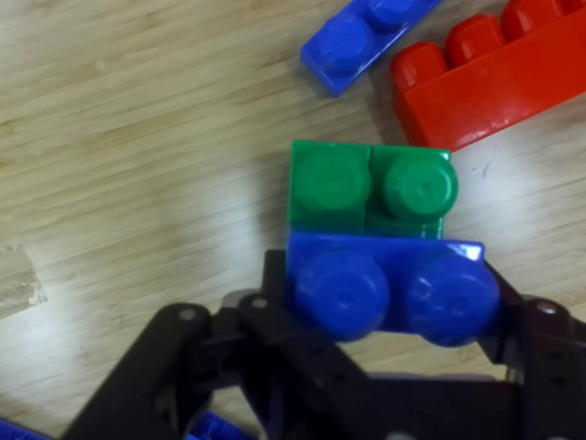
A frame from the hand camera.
Kindly provide the distance between the spot at pixel 141,384 and the green brick at 364,188.
Answer:
~10.3 centimetres.
What depth does the camera see the green brick at 364,188 at?
Answer:
~16.4 centimetres.
farther from camera: the spot at pixel 525,81 than the spot at pixel 137,368? True or false?
Answer:
True.
Straight-line distance, the spot at pixel 137,368 to the spot at pixel 133,98?
Answer:
~19.7 centimetres.
